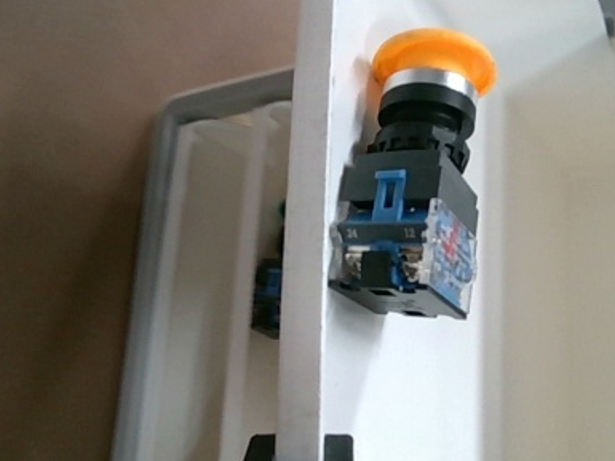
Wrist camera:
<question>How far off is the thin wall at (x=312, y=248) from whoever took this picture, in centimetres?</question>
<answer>The camera sees the thin wall at (x=312, y=248) at a depth of 15 centimetres.</answer>
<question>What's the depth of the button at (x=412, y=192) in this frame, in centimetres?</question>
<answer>In camera coordinates, the button at (x=412, y=192) has a depth of 18 centimetres.</answer>
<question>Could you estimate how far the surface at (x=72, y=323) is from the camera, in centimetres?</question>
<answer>The z-distance from the camera to the surface at (x=72, y=323) is 35 centimetres.</answer>
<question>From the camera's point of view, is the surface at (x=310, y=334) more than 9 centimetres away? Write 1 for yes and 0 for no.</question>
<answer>1</answer>
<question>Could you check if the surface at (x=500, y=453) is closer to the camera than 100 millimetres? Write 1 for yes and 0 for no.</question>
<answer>0</answer>
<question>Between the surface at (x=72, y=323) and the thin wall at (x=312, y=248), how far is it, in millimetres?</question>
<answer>The real-world distance between the thin wall at (x=312, y=248) and the surface at (x=72, y=323) is approximately 243 millimetres.</answer>
